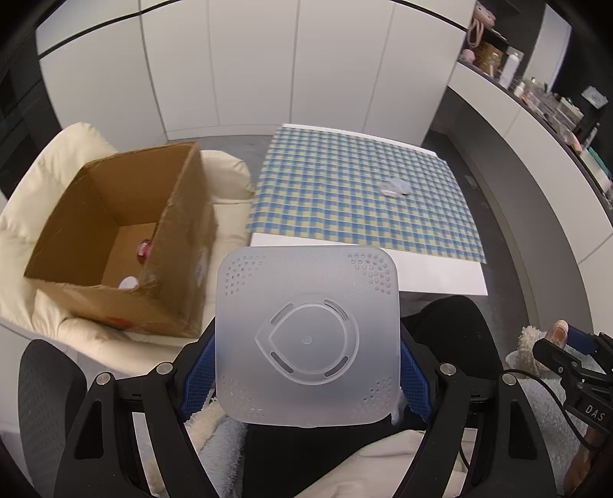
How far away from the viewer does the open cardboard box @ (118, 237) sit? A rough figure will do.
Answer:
Approximately 45 centimetres
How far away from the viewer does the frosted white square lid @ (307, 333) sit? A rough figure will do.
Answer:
Approximately 9 centimetres
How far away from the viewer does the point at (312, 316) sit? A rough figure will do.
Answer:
Approximately 9 centimetres
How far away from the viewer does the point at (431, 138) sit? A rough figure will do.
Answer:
Approximately 162 centimetres
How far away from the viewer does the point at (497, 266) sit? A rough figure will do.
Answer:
Approximately 103 centimetres
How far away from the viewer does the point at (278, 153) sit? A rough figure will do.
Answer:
Approximately 58 centimetres
